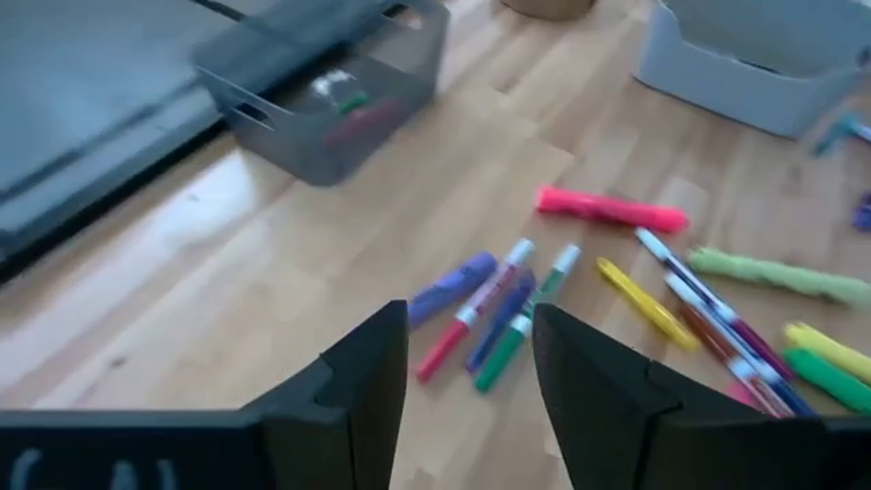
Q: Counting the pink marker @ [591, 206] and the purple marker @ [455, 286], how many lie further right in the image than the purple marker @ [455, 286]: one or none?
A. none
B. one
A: B
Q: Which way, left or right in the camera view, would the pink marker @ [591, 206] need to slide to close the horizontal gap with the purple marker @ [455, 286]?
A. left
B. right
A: A
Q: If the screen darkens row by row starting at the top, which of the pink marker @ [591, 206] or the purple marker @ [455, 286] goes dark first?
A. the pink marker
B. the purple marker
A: A
